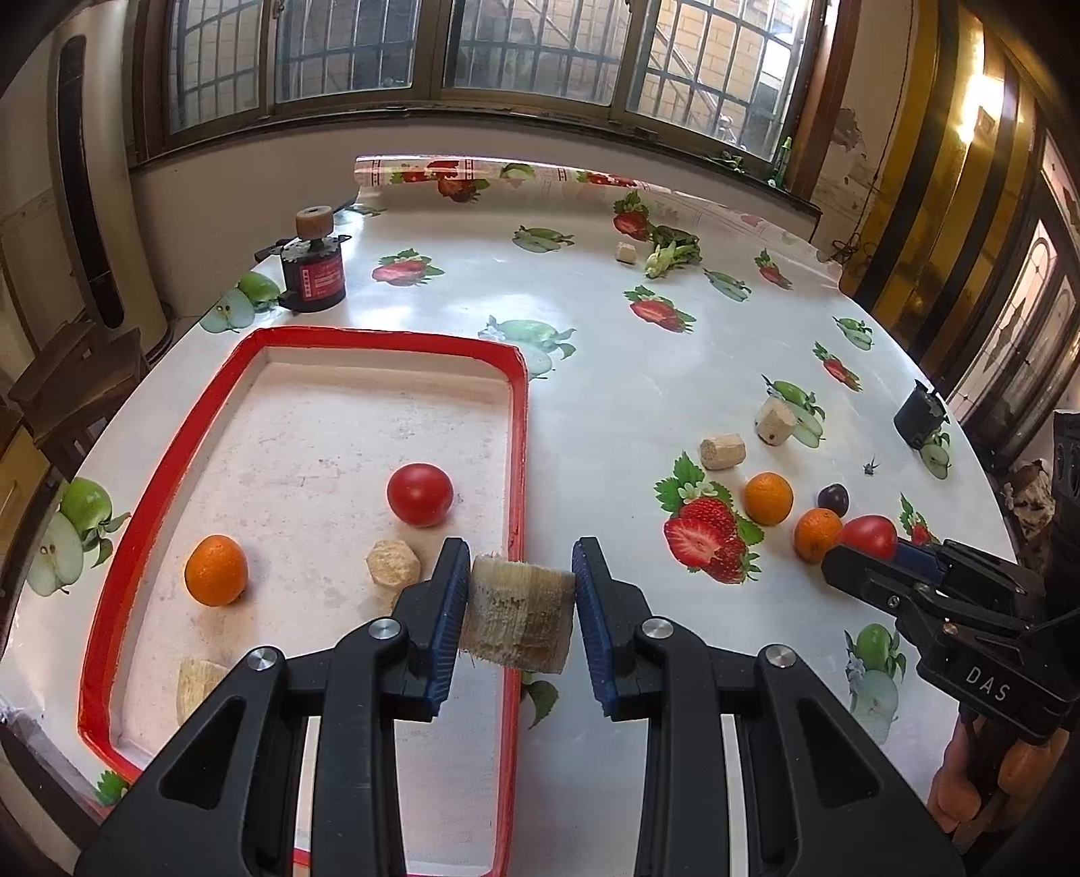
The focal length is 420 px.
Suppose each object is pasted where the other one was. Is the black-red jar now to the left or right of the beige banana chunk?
Right.
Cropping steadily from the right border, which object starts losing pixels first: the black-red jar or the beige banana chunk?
The beige banana chunk.
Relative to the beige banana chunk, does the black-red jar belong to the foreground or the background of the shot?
The background.
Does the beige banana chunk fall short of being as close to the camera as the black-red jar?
No.
